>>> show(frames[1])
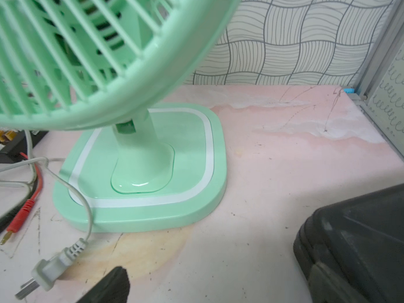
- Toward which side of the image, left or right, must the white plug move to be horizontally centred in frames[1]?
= right
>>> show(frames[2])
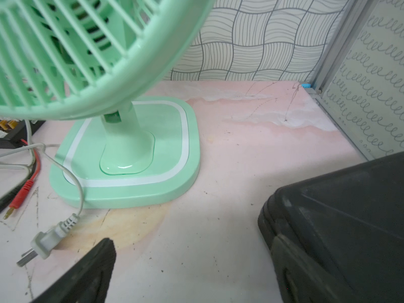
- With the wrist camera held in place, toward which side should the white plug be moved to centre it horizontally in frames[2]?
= right
